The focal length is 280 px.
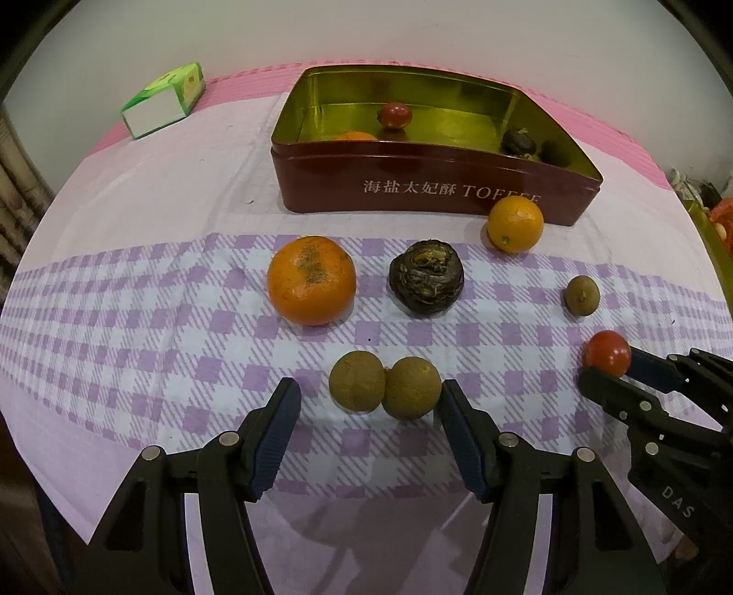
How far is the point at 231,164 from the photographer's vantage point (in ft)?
0.639

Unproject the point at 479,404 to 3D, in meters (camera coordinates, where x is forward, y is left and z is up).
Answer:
(0.123, -0.053, -0.045)

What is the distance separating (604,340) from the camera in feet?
0.389

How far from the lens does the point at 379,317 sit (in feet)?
0.461

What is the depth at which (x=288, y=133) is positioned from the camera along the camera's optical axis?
0.167 metres

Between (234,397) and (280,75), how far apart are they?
44.0cm

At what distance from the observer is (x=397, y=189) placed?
156mm

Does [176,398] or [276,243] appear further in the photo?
[276,243]

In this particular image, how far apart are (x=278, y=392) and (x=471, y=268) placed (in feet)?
0.400

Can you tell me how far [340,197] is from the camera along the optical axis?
16.0cm

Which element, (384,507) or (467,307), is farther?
(467,307)

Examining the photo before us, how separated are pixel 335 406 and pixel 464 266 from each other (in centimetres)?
10.4

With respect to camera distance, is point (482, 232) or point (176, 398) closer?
point (176, 398)

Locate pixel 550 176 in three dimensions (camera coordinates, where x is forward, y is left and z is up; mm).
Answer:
(138, -117, 86)

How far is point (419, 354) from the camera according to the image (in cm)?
13.3

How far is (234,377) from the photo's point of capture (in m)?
0.122

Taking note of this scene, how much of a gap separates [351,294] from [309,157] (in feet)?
0.259
